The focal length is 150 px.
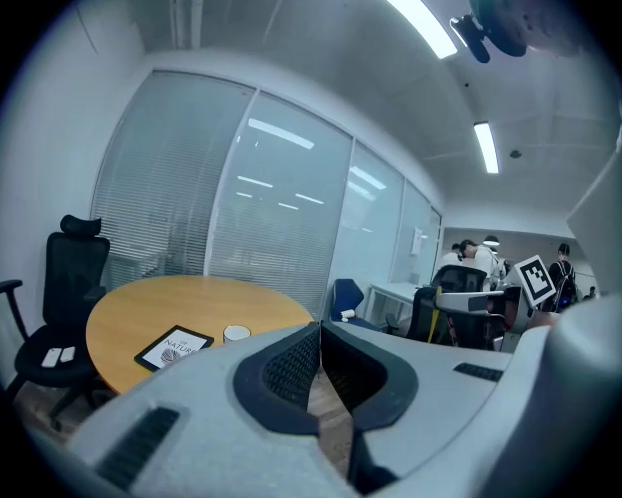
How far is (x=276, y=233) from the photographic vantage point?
1.19 meters

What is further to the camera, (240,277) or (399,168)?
(399,168)

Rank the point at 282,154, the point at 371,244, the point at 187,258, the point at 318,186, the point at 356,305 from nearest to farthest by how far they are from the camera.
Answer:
the point at 187,258, the point at 282,154, the point at 318,186, the point at 356,305, the point at 371,244

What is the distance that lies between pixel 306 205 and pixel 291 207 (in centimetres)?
13.9

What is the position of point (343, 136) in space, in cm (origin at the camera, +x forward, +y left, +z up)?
(136.0, -34.0, 119.2)

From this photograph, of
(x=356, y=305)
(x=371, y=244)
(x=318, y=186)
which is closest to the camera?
(x=318, y=186)

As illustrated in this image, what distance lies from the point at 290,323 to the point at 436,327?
0.80 metres

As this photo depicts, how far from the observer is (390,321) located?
978mm

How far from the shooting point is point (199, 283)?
796 mm

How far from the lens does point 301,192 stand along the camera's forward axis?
1.24m

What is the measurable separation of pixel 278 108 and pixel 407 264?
2.62 metres

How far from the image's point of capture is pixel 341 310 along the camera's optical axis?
1.40m

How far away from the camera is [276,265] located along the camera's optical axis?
122.3cm

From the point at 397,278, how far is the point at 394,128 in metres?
2.31

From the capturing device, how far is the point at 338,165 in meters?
1.37

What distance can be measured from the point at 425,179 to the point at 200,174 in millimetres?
3318

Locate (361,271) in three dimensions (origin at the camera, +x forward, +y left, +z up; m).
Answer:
(1.669, -0.576, -0.259)

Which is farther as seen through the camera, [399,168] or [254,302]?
[399,168]

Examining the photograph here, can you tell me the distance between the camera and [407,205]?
200.7 cm

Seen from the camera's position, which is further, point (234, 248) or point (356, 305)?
point (356, 305)

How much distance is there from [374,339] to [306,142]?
1.51 metres

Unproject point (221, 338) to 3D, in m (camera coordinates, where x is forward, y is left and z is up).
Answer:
(0.427, 0.302, -0.303)

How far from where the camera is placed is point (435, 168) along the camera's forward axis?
98.00 inches
